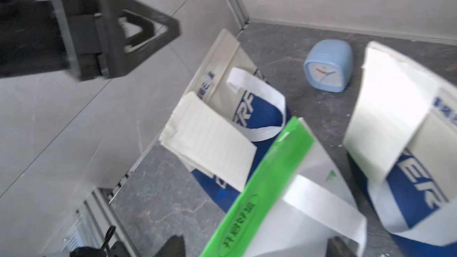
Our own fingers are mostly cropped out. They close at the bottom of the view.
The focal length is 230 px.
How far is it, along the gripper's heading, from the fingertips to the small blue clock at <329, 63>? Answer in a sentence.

Along the gripper's pointing direction, the small blue clock at <329, 63> lies ahead of the fingertips by 40.4 centimetres.

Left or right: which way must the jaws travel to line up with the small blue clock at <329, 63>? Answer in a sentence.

In this image, the small blue clock at <329, 63> sits on the gripper's right.

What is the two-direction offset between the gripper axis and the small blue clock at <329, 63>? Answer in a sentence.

In the tool frame, pointing the fingers straight at the small blue clock at <329, 63> calls for a shift of 14.1 centimetres to the right and 4.0 centimetres down.

